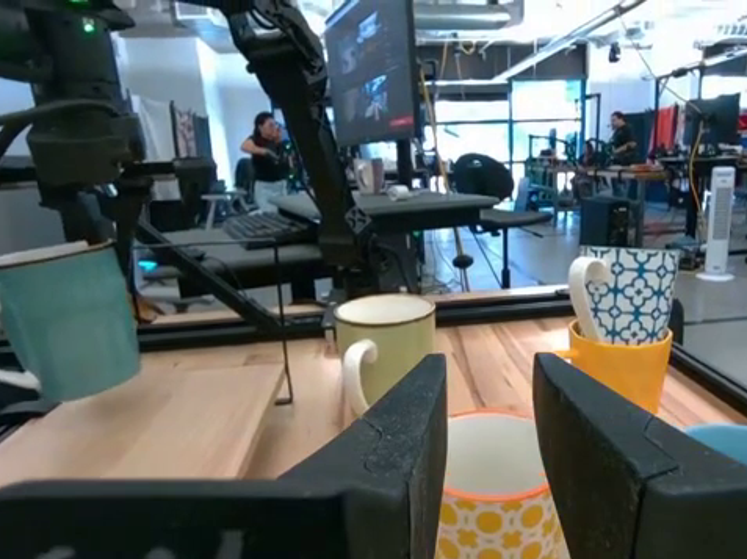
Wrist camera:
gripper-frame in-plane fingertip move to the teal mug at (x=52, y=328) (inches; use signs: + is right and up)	[-13, -5]
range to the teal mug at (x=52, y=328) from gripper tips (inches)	17
